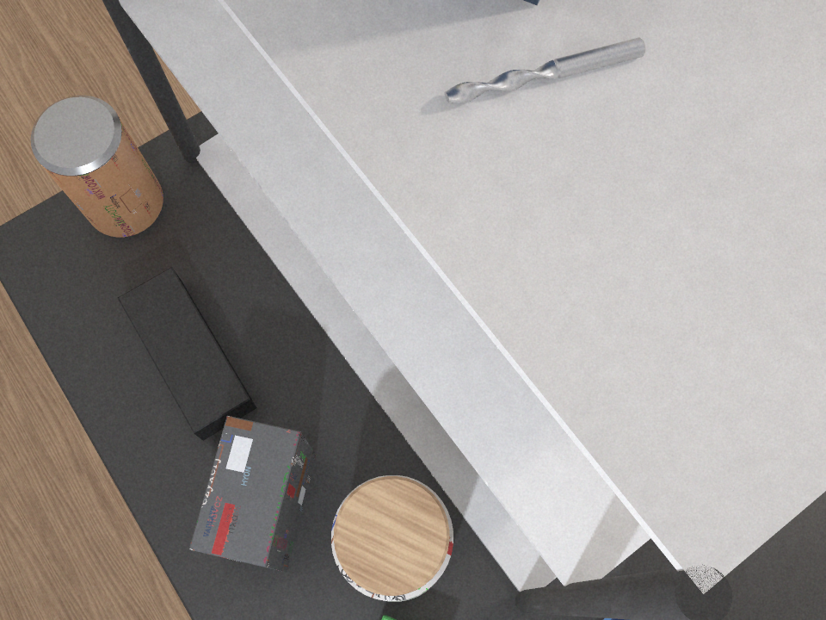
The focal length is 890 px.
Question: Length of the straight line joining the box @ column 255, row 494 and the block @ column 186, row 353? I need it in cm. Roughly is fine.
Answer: My estimate is 15cm.

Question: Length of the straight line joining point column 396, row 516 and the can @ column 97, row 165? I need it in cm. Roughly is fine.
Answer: My estimate is 33cm.

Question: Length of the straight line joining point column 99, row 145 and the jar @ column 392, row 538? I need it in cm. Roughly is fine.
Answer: My estimate is 35cm.

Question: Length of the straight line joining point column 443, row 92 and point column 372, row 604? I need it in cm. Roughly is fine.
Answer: My estimate is 46cm.

